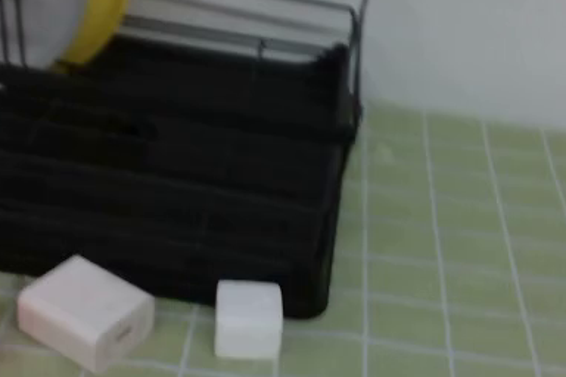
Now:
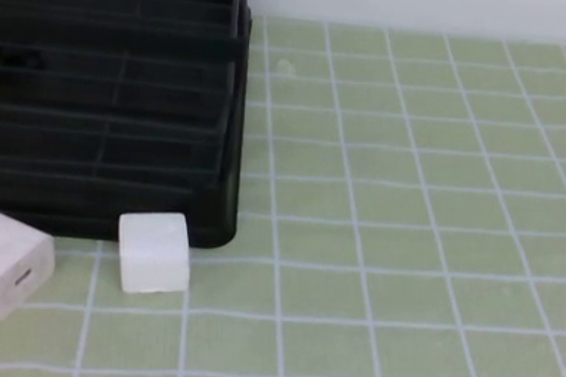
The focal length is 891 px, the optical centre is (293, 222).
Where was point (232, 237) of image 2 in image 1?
[323, 311]
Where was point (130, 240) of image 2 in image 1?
[226, 306]
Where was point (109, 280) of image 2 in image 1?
[203, 343]
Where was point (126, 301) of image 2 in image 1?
[217, 365]
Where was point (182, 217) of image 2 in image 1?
[277, 287]
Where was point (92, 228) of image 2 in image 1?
[191, 292]
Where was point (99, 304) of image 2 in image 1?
[192, 366]
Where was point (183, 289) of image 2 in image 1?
[273, 358]
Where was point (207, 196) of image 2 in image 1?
[302, 270]
